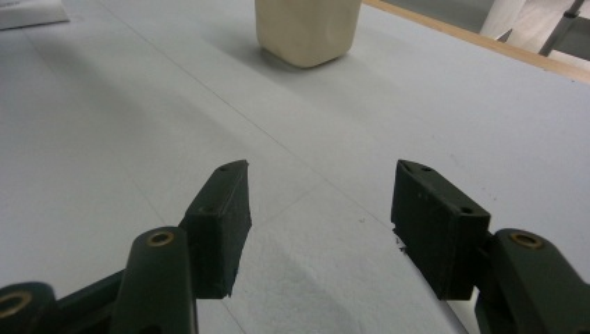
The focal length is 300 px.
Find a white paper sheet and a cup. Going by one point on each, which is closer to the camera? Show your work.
White paper sheet: pixel (27, 14), depth ~ 31.9 cm
Cup: pixel (306, 27), depth ~ 25.4 cm
Compare the depths: 25.4 < 31.9
Closer: cup
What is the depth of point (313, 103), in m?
0.253
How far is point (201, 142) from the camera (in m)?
0.212
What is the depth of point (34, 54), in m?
0.285
